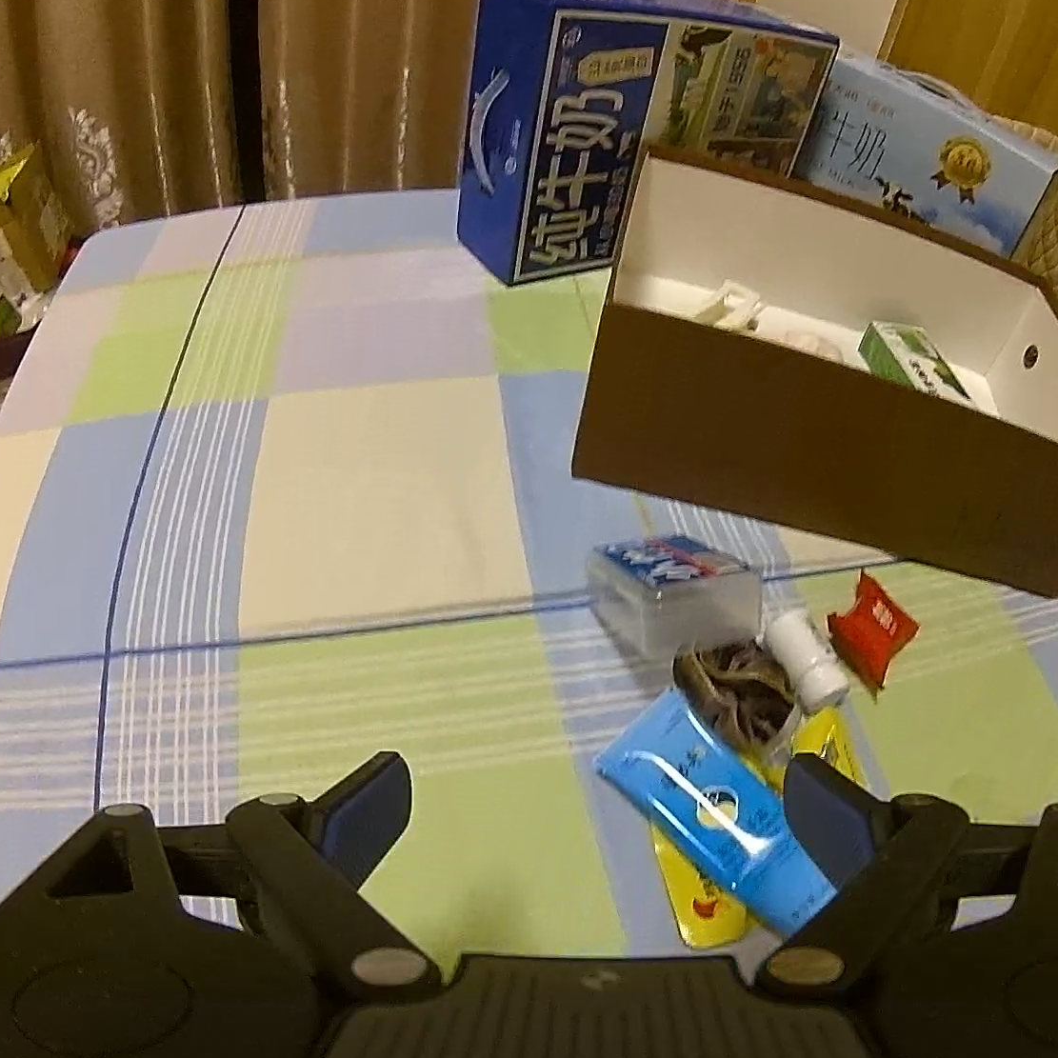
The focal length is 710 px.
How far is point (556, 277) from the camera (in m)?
0.515
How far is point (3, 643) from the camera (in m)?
0.274
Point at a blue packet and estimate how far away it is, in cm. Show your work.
Pixel: (666, 762)
Opposite edges: (685, 855), (762, 781)
Span in pixels = √((762 - 685)² + (855 - 781)²) = 107 px
Real span ≈ 4.4 cm
Depth = focal length · real span / span in pixels = 710 · 4.4 / 107 = 29.2 cm
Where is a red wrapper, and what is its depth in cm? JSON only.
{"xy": [878, 628], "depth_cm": 34.8}
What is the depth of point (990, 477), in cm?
34.4
